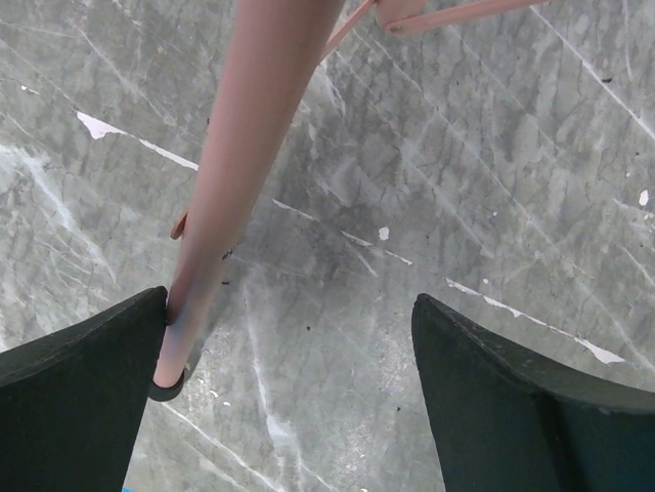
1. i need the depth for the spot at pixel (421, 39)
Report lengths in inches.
9.3 inches
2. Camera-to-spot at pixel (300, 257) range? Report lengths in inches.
9.3 inches
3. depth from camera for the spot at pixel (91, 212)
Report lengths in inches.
9.0 inches
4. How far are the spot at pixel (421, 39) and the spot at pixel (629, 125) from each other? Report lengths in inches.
4.8 inches
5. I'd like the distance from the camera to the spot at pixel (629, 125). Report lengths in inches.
9.6 inches
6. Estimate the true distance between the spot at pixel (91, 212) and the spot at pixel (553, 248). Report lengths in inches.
9.8 inches
